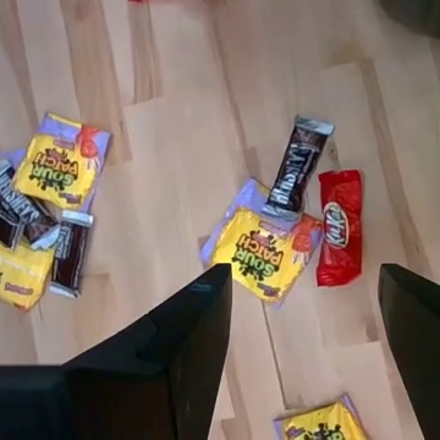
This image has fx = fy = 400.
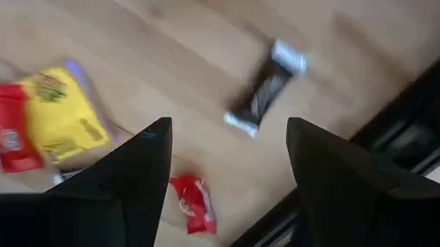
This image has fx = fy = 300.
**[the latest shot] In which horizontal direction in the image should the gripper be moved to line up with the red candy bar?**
Left

